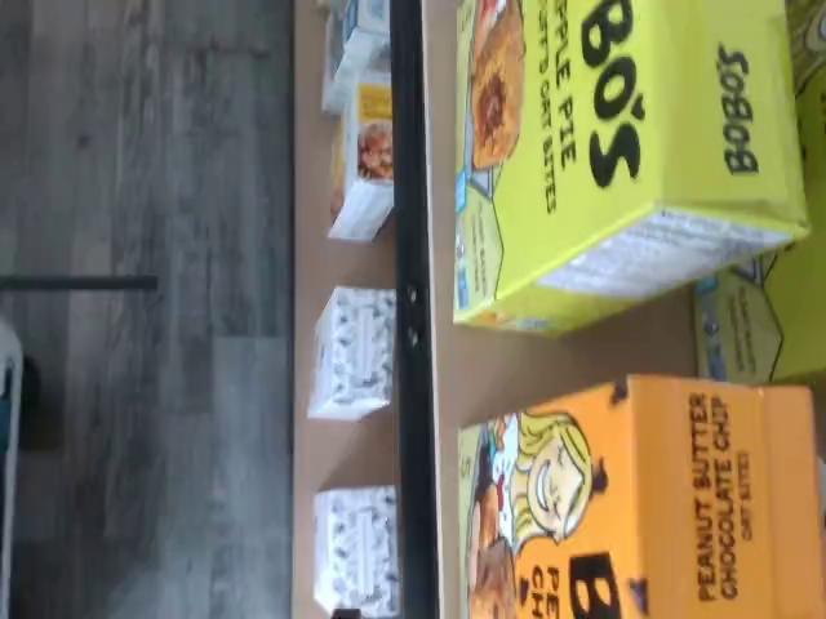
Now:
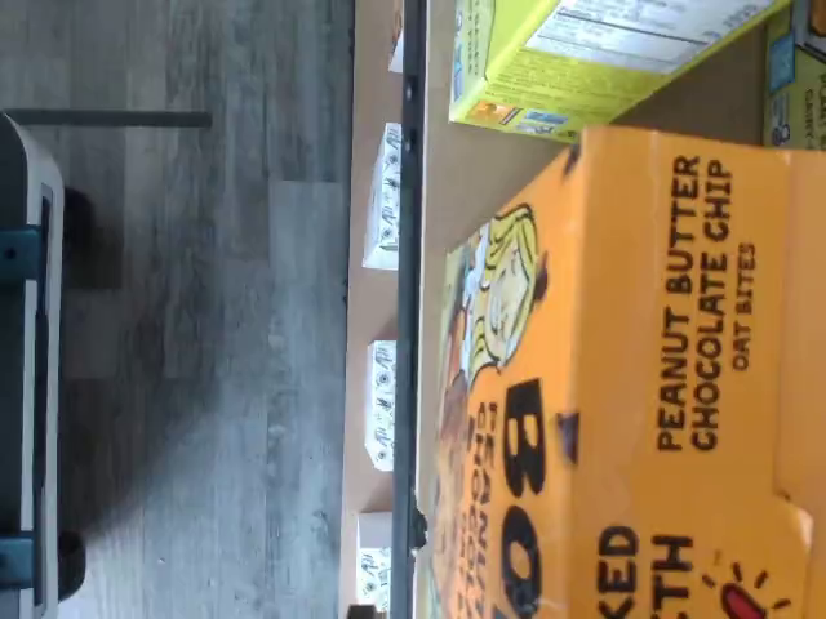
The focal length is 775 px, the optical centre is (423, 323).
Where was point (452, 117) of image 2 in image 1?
[456, 320]
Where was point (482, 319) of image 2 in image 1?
[524, 496]
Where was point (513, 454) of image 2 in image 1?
[584, 609]
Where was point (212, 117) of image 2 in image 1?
[157, 281]
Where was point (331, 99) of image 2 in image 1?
[271, 261]
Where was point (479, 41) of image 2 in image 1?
[486, 270]
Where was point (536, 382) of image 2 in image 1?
[605, 554]
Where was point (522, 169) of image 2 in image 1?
[513, 358]
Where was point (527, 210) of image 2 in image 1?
[568, 418]
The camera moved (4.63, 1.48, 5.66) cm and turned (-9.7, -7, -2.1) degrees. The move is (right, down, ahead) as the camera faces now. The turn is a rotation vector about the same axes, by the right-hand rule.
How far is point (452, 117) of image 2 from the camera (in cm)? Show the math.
Match in image 1: (456, 320)
Lens distortion: small
Without the rotation = (456, 320) rotated by (9.7, 7, 2.1) degrees = (556, 189)
Shift in x = 556 - 452 = 104 px
Pixels from centre = 556 - 423 = 133 px
Depth = (focal length · move right - pixels from centre · move ahead) / shift = (775 · 4.63 - 133 · 5.66) / 104 = (3588.25 - 752.78) / 104 = 2835.47 / 104 = 27.3 cm
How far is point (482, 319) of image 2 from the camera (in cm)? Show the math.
Match in image 1: (524, 496)
Lens distortion: small
Without the rotation = (524, 496) rotated by (9.7, 7, 2.1) degrees = (615, 370)
Shift in x = 615 - 482 = 133 px
Pixels from centre = 615 - 423 = 192 px
Depth = (focal length · move right - pixels from centre · move ahead) / shift = (775 · 4.63 - 192 · 5.66) / 133 = (3588.25 - 1086.72) / 133 = 2501.53 / 133 = 18.8 cm
